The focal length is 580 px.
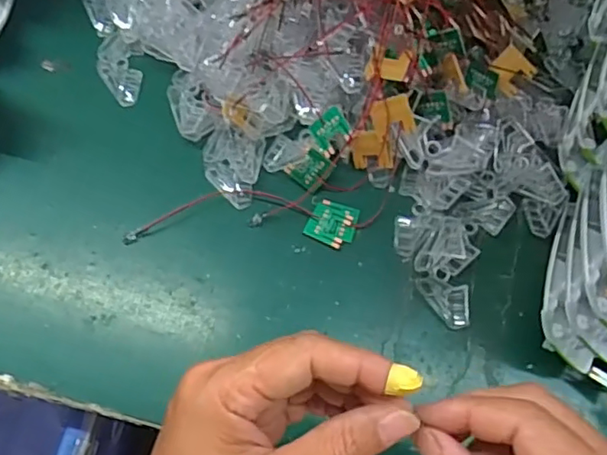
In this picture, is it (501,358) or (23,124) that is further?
(23,124)

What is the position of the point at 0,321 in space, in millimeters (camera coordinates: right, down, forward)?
(-183, 56, 351)

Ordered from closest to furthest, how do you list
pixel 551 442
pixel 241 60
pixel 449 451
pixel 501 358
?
pixel 551 442 < pixel 449 451 < pixel 501 358 < pixel 241 60

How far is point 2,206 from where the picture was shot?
1.250 ft

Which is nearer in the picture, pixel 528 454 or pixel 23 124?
pixel 528 454

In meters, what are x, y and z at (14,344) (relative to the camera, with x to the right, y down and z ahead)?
(-0.172, 0.070, 0.347)

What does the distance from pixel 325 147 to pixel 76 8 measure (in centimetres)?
21.9

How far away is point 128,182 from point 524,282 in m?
0.27

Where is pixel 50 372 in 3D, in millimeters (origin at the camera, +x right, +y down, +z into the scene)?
(-148, 85, 341)

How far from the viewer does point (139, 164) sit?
15.50 inches

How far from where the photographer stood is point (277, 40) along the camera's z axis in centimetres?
39.7

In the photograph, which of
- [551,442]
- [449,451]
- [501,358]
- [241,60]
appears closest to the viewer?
[551,442]

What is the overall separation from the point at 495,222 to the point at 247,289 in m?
0.17

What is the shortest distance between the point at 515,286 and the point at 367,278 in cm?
9.6

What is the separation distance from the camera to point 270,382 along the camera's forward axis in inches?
8.50

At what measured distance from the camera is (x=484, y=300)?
0.37 m

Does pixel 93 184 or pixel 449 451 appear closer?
pixel 449 451

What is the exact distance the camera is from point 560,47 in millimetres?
431

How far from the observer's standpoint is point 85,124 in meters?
0.40

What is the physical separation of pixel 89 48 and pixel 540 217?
33.8cm

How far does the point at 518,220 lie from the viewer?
0.39m

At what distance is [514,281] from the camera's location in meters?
0.37

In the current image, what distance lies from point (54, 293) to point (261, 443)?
0.651 ft
